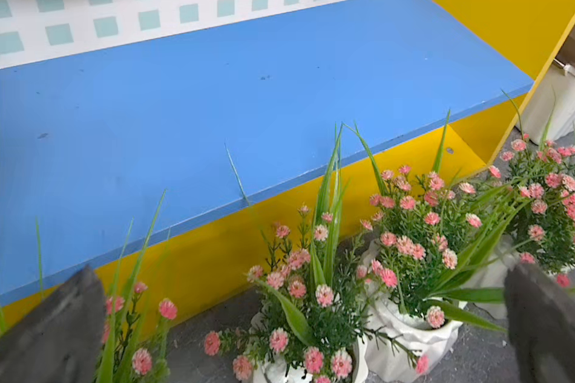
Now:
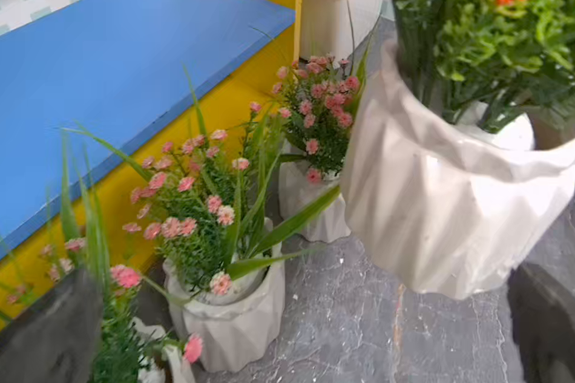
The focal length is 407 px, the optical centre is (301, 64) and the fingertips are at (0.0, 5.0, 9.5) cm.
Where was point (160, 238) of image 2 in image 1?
[394, 249]
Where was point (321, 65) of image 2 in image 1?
[562, 156]
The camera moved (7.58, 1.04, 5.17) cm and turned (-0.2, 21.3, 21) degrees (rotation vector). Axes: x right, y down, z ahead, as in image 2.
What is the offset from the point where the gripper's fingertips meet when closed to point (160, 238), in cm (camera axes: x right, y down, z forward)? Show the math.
Match in image 1: (394, 249)
Lens distortion: small
With the camera's turn undone = (394, 249) rotated by (0.2, -21.3, -21) degrees = (301, 223)
Parallax in x = 301 − 160 = 141 px
Pixels from centre = 301 − 301 = 0 px
Depth = (focal length × move right − pixels from centre × move ahead) / parallax = (407 × 7.58 − 0 × 5.17) / 141 = (3085.06 − 0) / 141 = 3085.06 / 141 = 21.9 cm
Right of the camera ≈ -7.6 cm
Down from the camera ≈ 8.8 cm
Offset = (right, down, depth) − fingertips = (-7.6, 8.8, 21.9) − (0.0, 5.0, 9.5) = (-7.6, 3.8, 12.4) cm
Is that point where the fingertips would close? no
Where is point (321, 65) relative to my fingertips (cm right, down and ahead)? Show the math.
Match in image 1: (562, 156)
Lens distortion: small
With the camera's turn undone = (562, 156) rotated by (0.2, -21.3, -21) degrees = (398, 81)
Parallax in x = 398 − 321 = 77 px
Pixels from centre = 398 − 301 = 97 px
Depth = (focal length × move right − pixels from centre × move ahead) / parallax = (407 × 7.58 − 97 × 5.17) / 77 = (3085.06 − 501.49) / 77 = 2583.57 / 77 = 33.6 cm
Right of the camera = (x − centre x) × depth / focal length = (321 − 301) × 33.6 / 407 = 1.7 cm
Down from the camera = (y − centre y) × depth / focal length = (65 − 64) × 33.6 / 407 = 0.1 cm
Offset = (right, down, depth) − fingertips = (1.7, 0.1, 33.6) − (0.0, 5.0, 9.5) = (1.7, -4.9, 24.1) cm
Is that point where the fingertips would close? no
